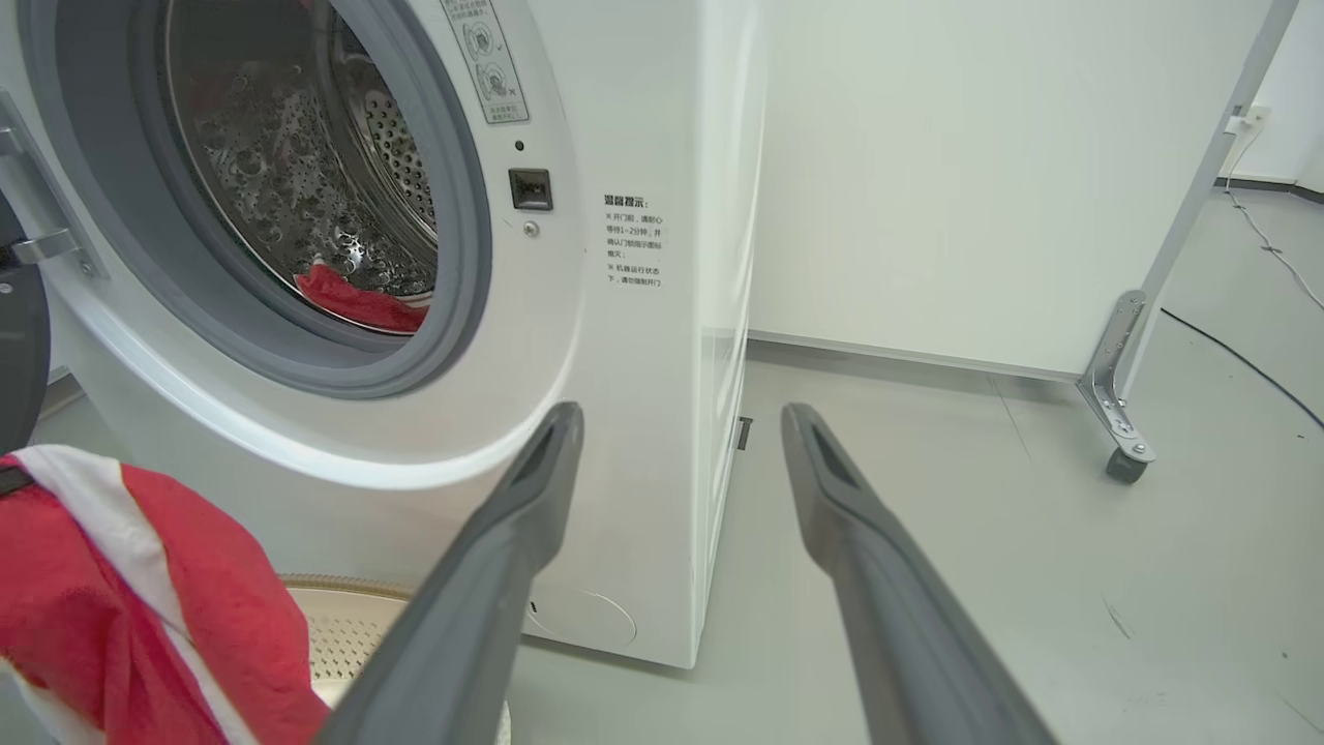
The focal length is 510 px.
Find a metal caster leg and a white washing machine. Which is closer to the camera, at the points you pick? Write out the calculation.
Metal caster leg: pixel (1133, 456), depth ≈ 65.9 cm
White washing machine: pixel (484, 153), depth ≈ 25.4 cm
Depths: 25.4 < 65.9
Closer: white washing machine
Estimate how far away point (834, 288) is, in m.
0.815
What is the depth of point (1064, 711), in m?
0.454
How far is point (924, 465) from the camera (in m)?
0.730
